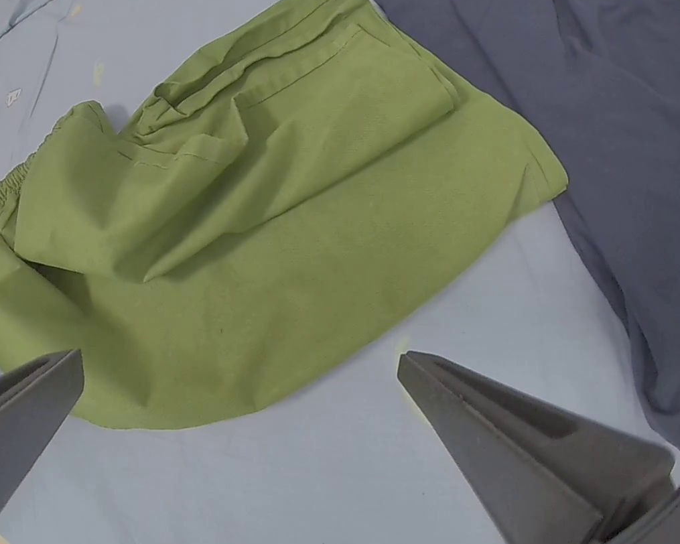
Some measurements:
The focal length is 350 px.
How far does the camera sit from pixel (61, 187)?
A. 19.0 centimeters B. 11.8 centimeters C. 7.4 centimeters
A
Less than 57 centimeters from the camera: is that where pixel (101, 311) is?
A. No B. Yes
B
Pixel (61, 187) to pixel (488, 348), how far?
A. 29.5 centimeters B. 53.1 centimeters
A
